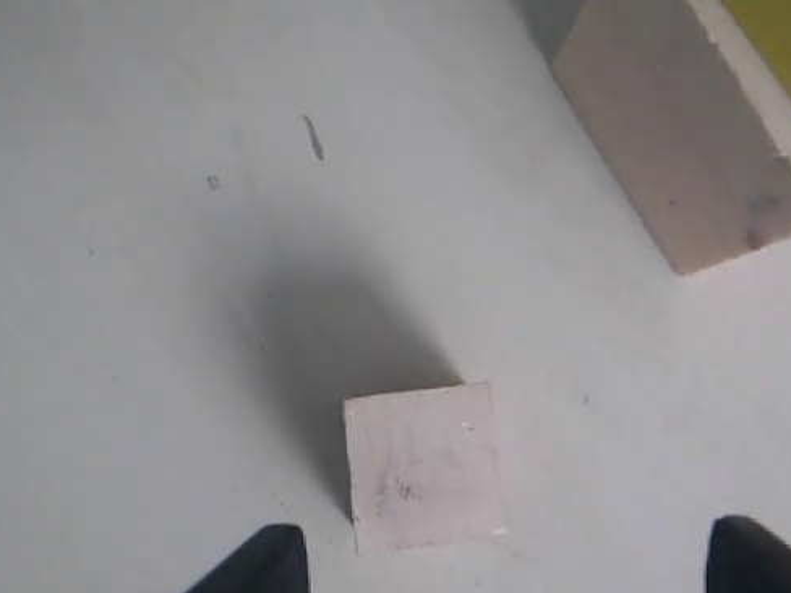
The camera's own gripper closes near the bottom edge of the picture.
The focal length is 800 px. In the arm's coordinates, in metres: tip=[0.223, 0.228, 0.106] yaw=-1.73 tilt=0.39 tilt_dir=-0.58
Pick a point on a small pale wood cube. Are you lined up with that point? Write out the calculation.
Small pale wood cube: at (420, 446)
Where the gripper would land: (444, 485)
Offset right in the picture ≈ -0.007 m
Offset up in the picture ≈ 0.010 m
Picture right, in the arm's axes = (cos(yaw), sin(yaw)) = (cos(-1.73), sin(-1.73)) = (-0.159, -0.987)
Picture up, in the arm's axes = (-sin(yaw), cos(yaw)) = (0.987, -0.159)
Move = offset right × picture right + offset up × picture up = -0.007 × (-0.159, -0.987) + 0.010 × (0.987, -0.159) = (0.011, 0.005) m
New position = tip + move = (0.223, 0.228) + (0.011, 0.005) = (0.234, 0.233) m
Distance to move = √(0.011² + 0.005²) = 0.012 m
Lined up (within 0.02 m)? 0.012 < 0.02, so yes
